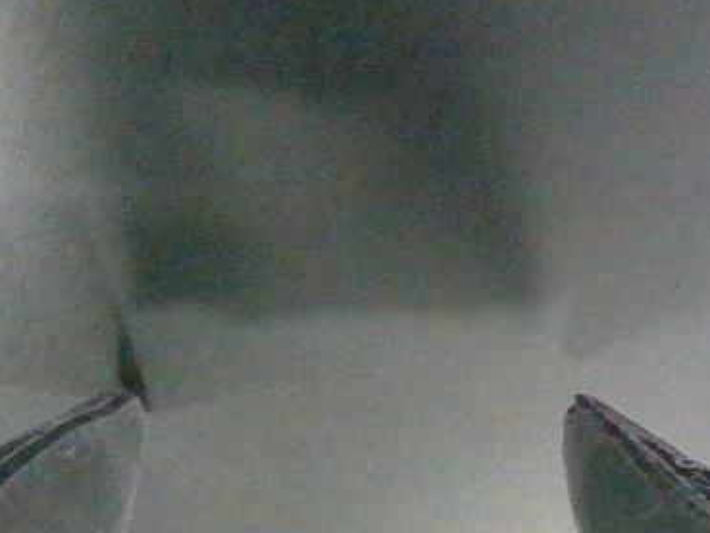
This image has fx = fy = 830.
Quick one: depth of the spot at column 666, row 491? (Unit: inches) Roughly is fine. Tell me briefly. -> The estimated depth of the spot at column 666, row 491 from the camera is 4 inches.
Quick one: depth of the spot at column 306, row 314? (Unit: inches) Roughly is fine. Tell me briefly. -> The estimated depth of the spot at column 306, row 314 from the camera is 6 inches.
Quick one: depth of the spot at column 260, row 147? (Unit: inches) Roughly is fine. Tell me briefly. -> The estimated depth of the spot at column 260, row 147 from the camera is 5 inches.
